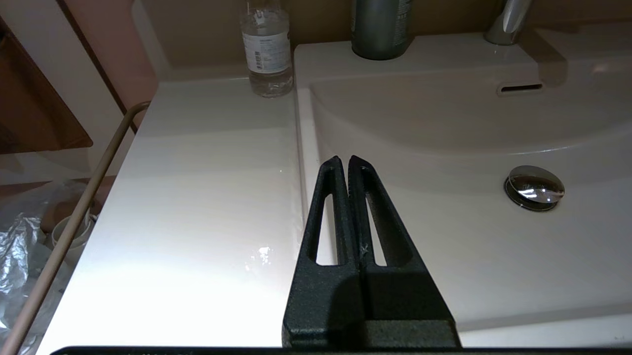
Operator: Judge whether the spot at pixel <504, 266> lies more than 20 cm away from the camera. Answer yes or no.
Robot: Yes
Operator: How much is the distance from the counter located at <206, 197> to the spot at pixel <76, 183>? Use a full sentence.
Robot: The straight-line distance between the counter located at <206, 197> and the spot at pixel <76, 183> is 47.6 cm.
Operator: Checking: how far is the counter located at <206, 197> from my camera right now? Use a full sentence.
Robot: From the lens, the counter located at <206, 197> is about 34.7 cm away.
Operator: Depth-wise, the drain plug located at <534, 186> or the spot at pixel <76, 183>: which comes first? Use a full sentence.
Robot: From the camera's viewpoint, the closer of the drain plug located at <534, 186> and the spot at pixel <76, 183> is the drain plug located at <534, 186>.
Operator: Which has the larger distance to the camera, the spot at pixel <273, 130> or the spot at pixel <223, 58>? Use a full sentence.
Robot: In this photo, of the spot at pixel <273, 130> and the spot at pixel <223, 58>, the more distant one is the spot at pixel <223, 58>.
